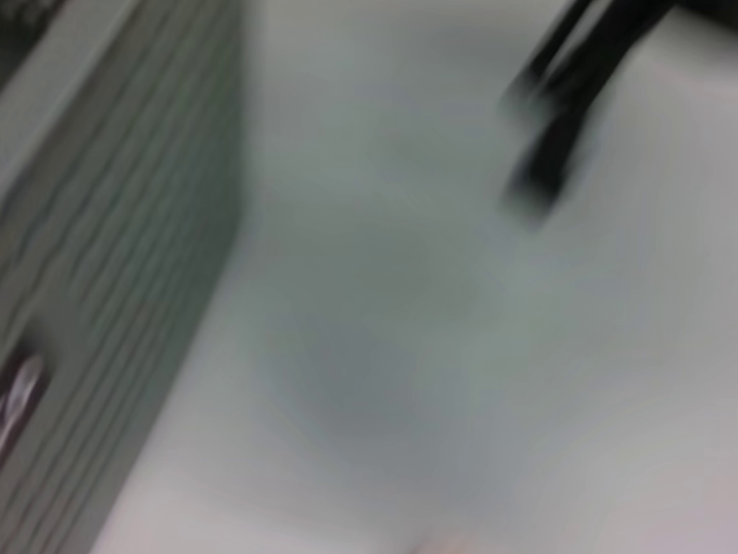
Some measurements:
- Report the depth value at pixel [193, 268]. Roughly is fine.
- 0.24 metres.
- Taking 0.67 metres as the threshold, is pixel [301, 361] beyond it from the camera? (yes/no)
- No.
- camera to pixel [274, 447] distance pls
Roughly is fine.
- 0.26 metres.
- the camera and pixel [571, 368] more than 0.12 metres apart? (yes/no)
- Yes.
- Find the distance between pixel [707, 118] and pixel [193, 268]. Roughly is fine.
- 0.22 metres.
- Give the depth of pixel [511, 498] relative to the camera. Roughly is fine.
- 0.26 metres.
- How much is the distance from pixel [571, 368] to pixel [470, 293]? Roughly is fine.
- 0.04 metres.
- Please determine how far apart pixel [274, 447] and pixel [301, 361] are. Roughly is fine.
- 0.03 metres.
